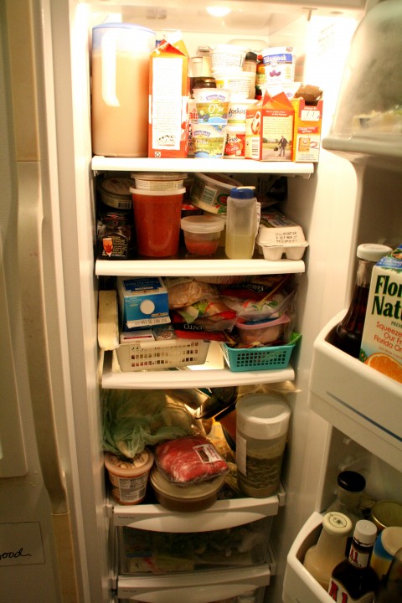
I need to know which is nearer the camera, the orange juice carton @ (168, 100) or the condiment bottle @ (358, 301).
When the orange juice carton @ (168, 100) and the condiment bottle @ (358, 301) are compared by distance to the camera, the closer is the condiment bottle.

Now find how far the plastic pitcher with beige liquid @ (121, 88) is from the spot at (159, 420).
The distance from the spot at (159, 420) to the plastic pitcher with beige liquid @ (121, 88) is 0.73 metres.

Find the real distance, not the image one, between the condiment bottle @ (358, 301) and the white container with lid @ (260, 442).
The condiment bottle @ (358, 301) and the white container with lid @ (260, 442) are 0.59 metres apart.

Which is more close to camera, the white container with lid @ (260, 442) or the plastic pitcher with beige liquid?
For the white container with lid @ (260, 442) versus the plastic pitcher with beige liquid, closer to the camera is the plastic pitcher with beige liquid.

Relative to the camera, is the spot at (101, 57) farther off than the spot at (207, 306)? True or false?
false

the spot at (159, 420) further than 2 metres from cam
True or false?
false

